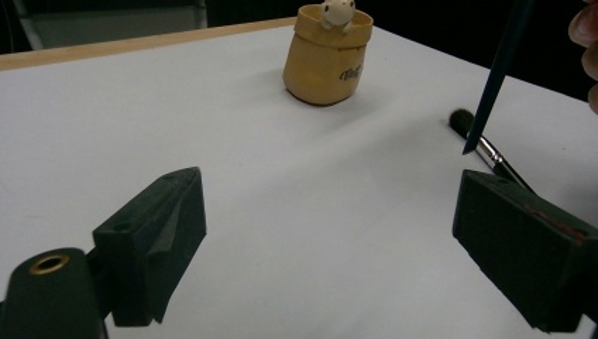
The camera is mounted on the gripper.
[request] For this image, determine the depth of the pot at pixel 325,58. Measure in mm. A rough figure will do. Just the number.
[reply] 282
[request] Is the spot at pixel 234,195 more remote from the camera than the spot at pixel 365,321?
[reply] yes
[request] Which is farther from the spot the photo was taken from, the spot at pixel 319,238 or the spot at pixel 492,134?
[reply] spot at pixel 492,134
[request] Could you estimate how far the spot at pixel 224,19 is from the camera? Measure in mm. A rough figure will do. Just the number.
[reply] 1738
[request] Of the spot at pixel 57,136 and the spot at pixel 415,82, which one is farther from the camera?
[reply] spot at pixel 415,82
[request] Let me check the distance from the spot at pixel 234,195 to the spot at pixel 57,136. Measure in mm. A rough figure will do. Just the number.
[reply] 148
